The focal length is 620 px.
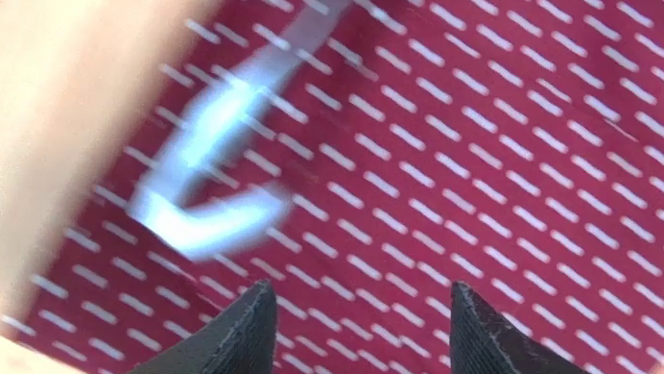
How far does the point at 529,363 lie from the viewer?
0.095 meters

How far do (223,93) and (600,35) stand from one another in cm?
14.0

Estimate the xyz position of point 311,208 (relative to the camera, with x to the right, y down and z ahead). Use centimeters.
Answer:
(-0.7, 0.8, 23.1)

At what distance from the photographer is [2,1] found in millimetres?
215

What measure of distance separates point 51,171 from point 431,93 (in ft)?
0.451

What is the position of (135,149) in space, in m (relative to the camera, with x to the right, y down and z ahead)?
(-0.069, -0.013, 0.224)

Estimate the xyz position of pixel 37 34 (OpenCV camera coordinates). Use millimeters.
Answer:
(-99, -51, 217)

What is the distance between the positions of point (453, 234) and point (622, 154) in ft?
0.238

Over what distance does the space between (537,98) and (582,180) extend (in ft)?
0.120

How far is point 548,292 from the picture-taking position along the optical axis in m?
0.241

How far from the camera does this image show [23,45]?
218 mm

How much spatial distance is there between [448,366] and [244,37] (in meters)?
0.146

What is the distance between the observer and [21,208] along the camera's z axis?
0.224 m

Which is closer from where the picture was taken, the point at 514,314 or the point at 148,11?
the point at 148,11

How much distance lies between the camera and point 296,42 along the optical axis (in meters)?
0.223

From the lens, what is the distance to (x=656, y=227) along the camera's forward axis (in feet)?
0.788

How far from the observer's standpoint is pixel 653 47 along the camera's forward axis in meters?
0.230

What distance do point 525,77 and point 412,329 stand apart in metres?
0.104

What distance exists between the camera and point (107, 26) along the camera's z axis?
219 millimetres
